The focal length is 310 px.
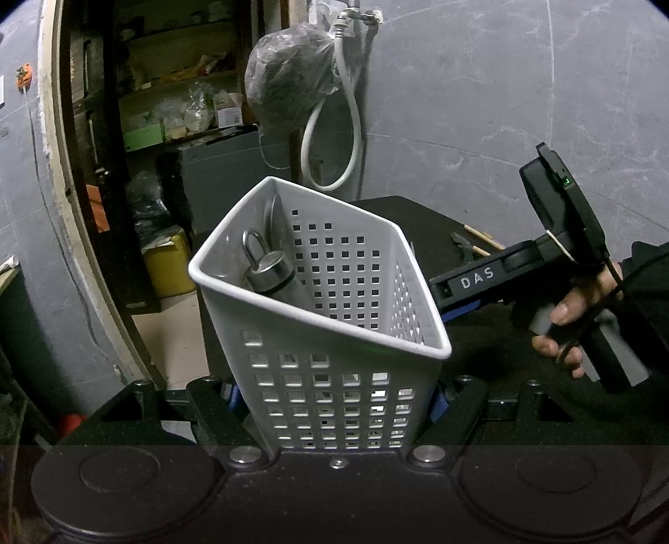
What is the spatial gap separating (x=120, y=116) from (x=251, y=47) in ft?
3.032

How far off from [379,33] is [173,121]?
159.3 cm

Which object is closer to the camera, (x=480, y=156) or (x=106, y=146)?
(x=480, y=156)

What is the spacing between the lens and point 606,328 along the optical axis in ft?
0.549

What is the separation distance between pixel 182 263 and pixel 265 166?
32.52 inches

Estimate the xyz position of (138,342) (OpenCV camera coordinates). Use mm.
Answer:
(-734, 196, 960)

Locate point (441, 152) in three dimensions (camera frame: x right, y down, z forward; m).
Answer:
(0.203, -0.270, 0.560)

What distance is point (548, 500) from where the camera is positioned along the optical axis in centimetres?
3.7

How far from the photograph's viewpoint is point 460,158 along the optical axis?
521mm

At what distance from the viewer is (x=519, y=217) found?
1.451 feet

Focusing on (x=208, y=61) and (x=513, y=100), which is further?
(x=208, y=61)

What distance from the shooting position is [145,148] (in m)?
1.539

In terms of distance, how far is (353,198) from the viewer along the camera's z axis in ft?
3.098

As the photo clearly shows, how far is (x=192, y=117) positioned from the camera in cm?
161.5

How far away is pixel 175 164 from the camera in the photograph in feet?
5.073

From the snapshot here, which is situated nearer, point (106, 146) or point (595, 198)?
point (595, 198)

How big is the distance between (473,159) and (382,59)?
0.368 metres

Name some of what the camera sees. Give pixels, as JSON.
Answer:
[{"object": "tilted white basket", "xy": [317, 334]}]
